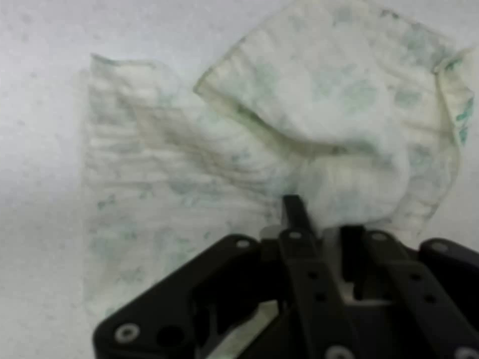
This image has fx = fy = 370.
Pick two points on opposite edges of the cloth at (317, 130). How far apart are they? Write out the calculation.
True size ~ 18.5 cm
Edge pixels: (86, 186), (472, 94)
Size in the image = sqrt((472 - 86)**2 + (186 - 94)**2) = 397 px
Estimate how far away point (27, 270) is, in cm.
20.5
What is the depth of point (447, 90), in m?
0.158
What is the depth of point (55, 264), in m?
0.204
